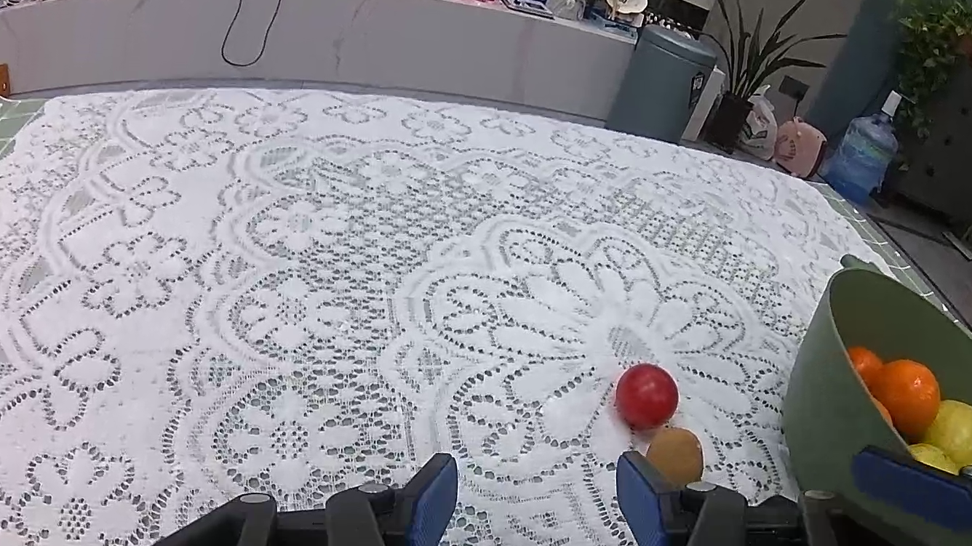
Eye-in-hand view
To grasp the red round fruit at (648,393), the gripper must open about 3.0 centimeters.
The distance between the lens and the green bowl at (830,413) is 21.7 centimeters.
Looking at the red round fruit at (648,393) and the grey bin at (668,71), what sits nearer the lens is the red round fruit.
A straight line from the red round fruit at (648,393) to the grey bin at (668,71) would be 151.5 centimeters long.
